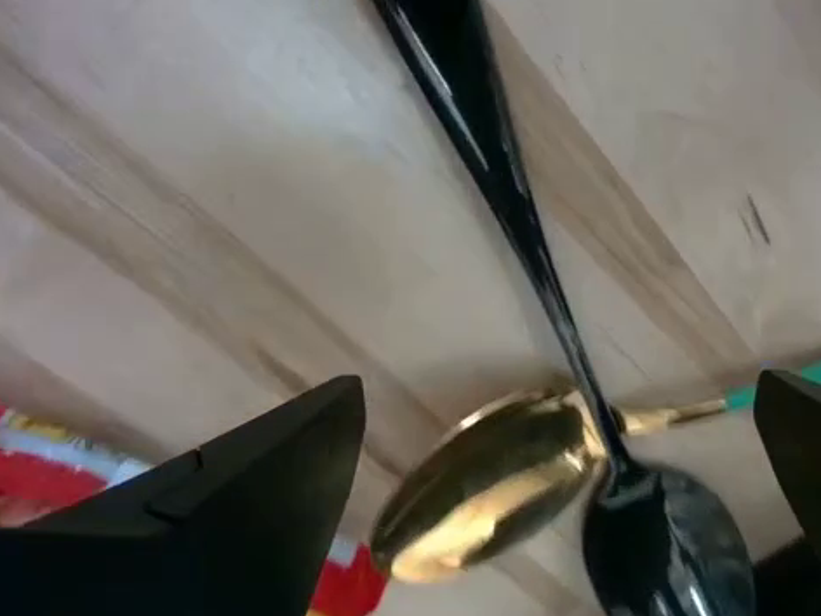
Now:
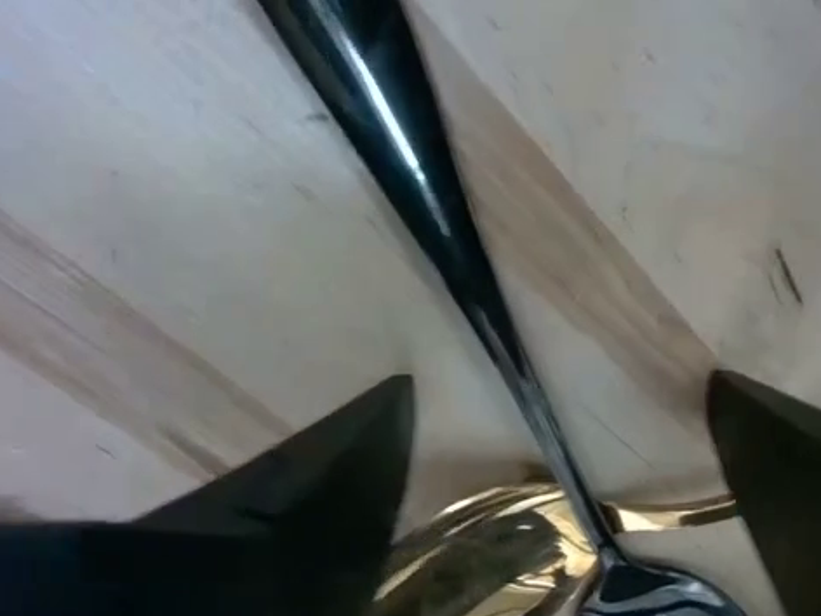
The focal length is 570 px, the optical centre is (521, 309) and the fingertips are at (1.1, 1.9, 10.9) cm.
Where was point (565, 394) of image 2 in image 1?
[585, 316]
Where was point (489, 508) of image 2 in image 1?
[520, 410]
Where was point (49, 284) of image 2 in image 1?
[173, 221]
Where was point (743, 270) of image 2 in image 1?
[724, 217]
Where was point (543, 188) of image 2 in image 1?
[577, 149]
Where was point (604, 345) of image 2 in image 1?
[618, 276]
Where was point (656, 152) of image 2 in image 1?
[659, 122]
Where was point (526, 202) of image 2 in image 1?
[564, 160]
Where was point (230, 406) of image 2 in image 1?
[310, 325]
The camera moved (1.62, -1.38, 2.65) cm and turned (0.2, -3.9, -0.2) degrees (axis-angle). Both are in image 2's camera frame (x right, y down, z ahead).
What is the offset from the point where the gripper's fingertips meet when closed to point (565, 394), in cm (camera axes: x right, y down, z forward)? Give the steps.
Match in image 1: (585, 316)
Lens distortion: small
With the camera's turn undone = (585, 316) rotated by (-0.2, 3.9, 0.2) degrees = (625, 318)
Shift in y = 318 − 394 = -76 px
Pixels from centre = 318 − 309 = 9 px
Depth = (focal length × move down − pixels from centre × move ahead) / shift = (570 × (-1.38) − 9 × 2.65) / (-76) = (-786.6 − 23.85) / (-76) = -810.45 / (-76) = 10.7 cm
Right of the camera = (x − centre x) × depth / focal length = (565 − 521) × 10.7 / 570 = 0.8 cm
Down from the camera = (y − centre y) × depth / focal length = (394 − 309) × 10.7 / 570 = 1.6 cm
Offset = (right, down, depth) − fingertips = (0.8, 1.6, 10.7) − (1.1, 1.9, 10.9) = (-0.3, -0.3, -0.2) cm
Would closing now pinch that exact spot? yes
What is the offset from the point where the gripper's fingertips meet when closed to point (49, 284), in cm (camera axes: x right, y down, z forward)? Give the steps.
Match in image 1: (173, 221)
Lens distortion: small
With the camera's turn undone = (173, 221) rotated by (-0.2, 3.9, 0.2) degrees = (225, 225)
Shift in x = 225 − 49 = 176 px
Pixels from centre = 225 − 521 = -296 px
Depth = (focal length × move right − pixels from centre × move ahead) / shift = (570 × 1.62 − (-296) × 2.65) / 176 = (923.4 − (-784.4)) / 176 = 1707.8 / 176 = 9.7 cm
Right of the camera ≈ -8.2 cm
Down from the camera ≈ -0.4 cm
Offset = (right, down, depth) − fingertips = (-8.2, -0.4, 9.7) − (1.1, 1.9, 10.9) = (-9.3, -2.3, -1.2) cm
Would closing now pinch that exact spot? no
